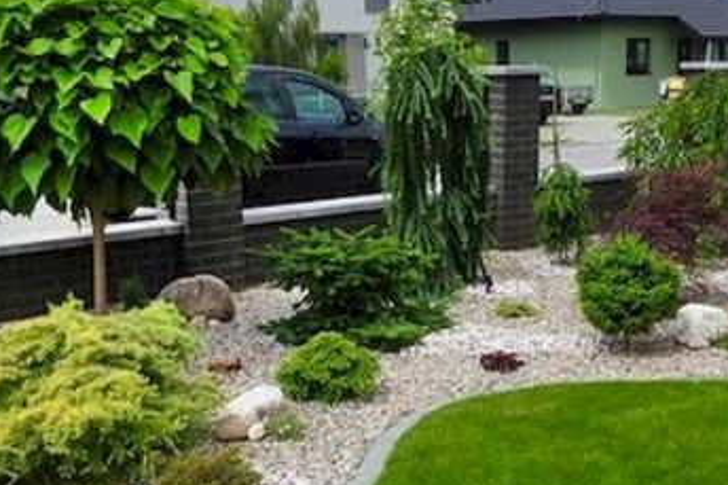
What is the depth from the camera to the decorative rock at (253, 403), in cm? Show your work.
Opposite edges: (221, 417), (277, 385)
True size parallel to the image plane ≈ 34.2 cm
Size in the image = √((277 - 221)² + (417 - 385)²) = 64 px
Focal length ≈ 900 px
Distance = focal length × true size / size in the image = 900 × 34.2 / 64 = 480.9 cm
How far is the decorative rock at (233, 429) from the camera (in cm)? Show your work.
Opposite edges: (211, 429), (249, 428)
True size parallel to the image plane ≈ 19.4 cm
Size in the image = √((249 - 211)² + (429 - 428)²) = 38 px
Distance = focal length × true size / size in the image = 900 × 19.4 / 38 = 459.5 cm
